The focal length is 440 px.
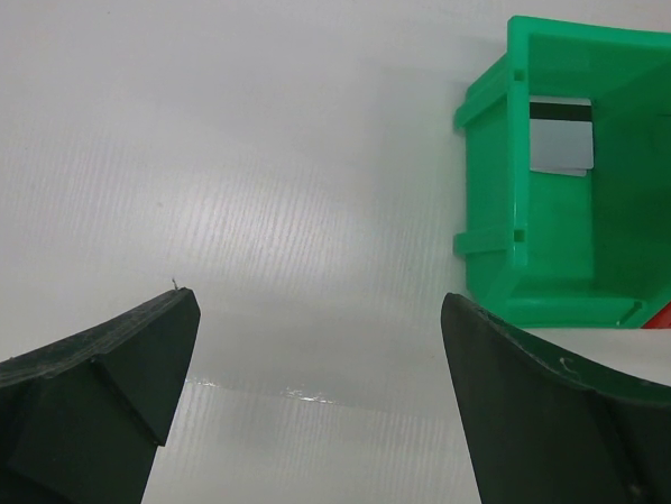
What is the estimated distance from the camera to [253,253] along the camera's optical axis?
0.290 meters

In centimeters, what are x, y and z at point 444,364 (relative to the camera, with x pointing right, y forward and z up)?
(7.6, 30.5, -7.8)

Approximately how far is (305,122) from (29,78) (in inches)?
7.07

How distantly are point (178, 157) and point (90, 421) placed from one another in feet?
0.756

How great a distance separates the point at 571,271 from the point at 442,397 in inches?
5.20

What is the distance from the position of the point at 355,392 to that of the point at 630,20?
0.353m

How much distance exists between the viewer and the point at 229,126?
293 millimetres

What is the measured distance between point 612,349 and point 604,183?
0.122m

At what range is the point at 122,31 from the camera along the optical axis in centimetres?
28.7

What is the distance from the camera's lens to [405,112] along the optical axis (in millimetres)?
311

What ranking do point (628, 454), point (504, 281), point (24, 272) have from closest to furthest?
point (628, 454) < point (504, 281) < point (24, 272)

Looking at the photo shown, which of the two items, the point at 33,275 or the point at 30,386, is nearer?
the point at 30,386

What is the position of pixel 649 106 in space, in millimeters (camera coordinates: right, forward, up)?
(201, 280, 93)

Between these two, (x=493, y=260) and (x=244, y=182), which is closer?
(x=493, y=260)

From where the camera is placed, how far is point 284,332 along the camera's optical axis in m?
0.290

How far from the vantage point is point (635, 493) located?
5.8 cm

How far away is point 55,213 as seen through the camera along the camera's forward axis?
0.274 m

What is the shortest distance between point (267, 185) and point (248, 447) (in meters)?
0.171

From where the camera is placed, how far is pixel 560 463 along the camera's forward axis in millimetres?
71

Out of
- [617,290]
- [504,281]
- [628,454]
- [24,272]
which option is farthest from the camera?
[617,290]

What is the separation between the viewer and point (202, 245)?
0.286 meters

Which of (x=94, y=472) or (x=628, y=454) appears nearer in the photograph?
(x=628, y=454)

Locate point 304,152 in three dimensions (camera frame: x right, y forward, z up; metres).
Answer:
(-0.021, 0.299, 0.068)
